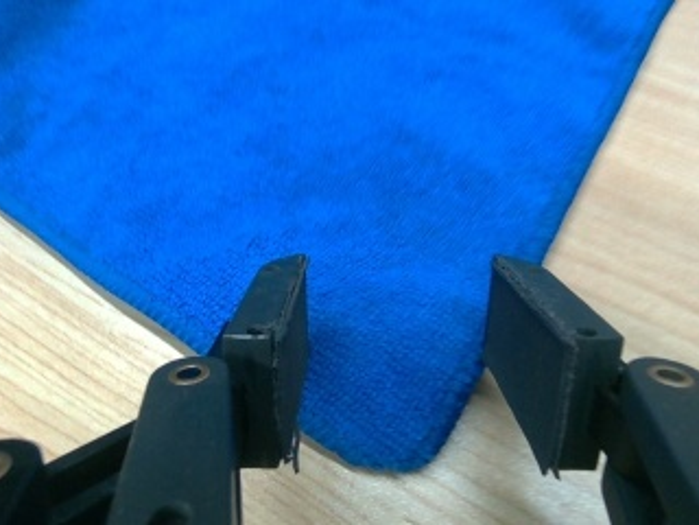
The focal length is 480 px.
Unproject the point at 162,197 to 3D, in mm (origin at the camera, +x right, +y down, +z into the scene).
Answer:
(-59, -21, 151)

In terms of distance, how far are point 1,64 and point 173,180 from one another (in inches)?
3.94

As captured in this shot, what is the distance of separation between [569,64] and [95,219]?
0.550ft

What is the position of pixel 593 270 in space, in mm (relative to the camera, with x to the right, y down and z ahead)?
(66, 2, 127)

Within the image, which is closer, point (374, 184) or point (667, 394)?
point (667, 394)

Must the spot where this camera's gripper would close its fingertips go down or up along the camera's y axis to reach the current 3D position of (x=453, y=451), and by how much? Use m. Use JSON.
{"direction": "down", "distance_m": 0.037}

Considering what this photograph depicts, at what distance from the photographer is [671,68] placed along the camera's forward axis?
0.163 metres

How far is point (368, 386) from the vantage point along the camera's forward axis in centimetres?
11.6

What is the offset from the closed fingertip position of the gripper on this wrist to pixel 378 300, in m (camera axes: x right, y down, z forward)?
(-0.003, 0.004, 0.015)

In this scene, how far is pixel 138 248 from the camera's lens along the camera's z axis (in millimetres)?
143

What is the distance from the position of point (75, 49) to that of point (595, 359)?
0.712 feet

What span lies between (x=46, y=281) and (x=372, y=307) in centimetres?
9.7

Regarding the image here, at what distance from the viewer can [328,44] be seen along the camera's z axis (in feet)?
0.598

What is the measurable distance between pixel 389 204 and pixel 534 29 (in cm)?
9.7

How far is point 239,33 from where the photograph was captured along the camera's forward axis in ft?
0.626

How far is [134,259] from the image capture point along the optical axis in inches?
5.55

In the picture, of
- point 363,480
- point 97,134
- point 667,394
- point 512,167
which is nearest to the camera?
point 667,394

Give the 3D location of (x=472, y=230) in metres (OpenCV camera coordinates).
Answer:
(0.035, -0.009, 0.135)

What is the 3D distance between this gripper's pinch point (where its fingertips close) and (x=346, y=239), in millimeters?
31

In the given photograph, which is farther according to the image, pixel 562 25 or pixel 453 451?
pixel 562 25

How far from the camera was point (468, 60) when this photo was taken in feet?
0.562

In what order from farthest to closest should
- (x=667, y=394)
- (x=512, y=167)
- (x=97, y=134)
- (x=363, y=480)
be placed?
1. (x=97, y=134)
2. (x=512, y=167)
3. (x=363, y=480)
4. (x=667, y=394)

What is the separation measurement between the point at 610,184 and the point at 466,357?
7.2 centimetres

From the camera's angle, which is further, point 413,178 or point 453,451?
point 413,178

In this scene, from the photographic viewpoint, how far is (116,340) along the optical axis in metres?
0.129

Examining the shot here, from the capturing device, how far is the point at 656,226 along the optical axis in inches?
5.21

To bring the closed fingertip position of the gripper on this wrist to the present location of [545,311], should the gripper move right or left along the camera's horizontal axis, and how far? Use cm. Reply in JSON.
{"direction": "right", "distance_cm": 2.0}
